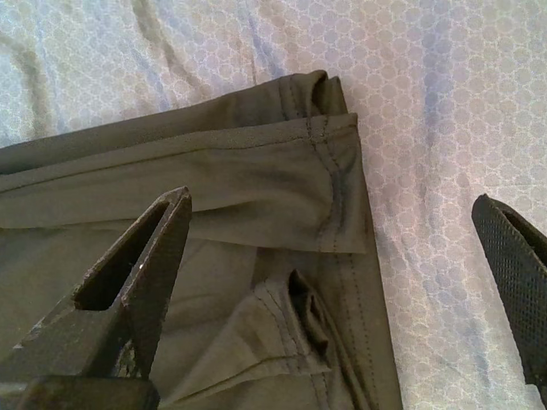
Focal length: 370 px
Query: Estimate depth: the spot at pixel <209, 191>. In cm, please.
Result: 18.3cm
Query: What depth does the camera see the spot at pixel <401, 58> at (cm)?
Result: 16.3cm
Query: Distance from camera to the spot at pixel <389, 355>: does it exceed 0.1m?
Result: Yep
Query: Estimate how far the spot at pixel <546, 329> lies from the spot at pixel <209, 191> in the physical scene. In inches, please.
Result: 5.7in
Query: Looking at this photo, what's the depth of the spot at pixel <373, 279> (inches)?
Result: 6.5in
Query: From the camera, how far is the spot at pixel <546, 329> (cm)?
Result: 7.2cm
